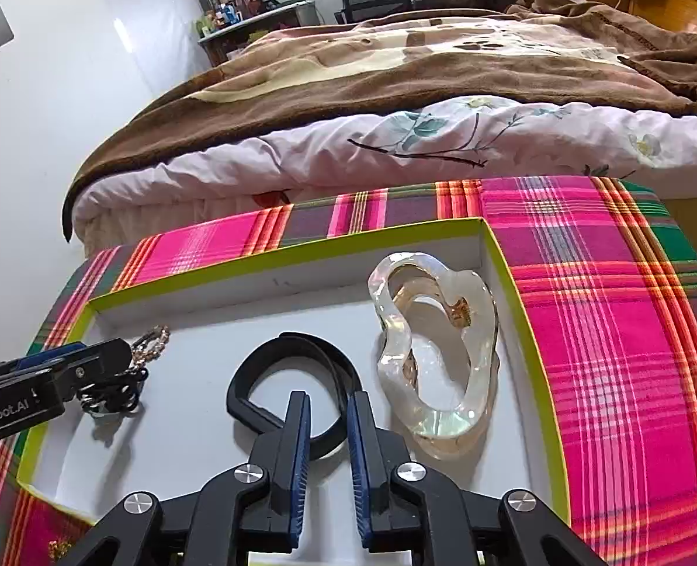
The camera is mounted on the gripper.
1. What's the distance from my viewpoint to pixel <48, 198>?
1.033 m
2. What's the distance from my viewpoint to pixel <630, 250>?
0.176 m
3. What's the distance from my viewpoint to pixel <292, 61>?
0.806 m
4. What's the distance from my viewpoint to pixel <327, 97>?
0.612 m
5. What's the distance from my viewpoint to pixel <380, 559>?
0.106 m
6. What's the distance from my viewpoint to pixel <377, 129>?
0.485 m
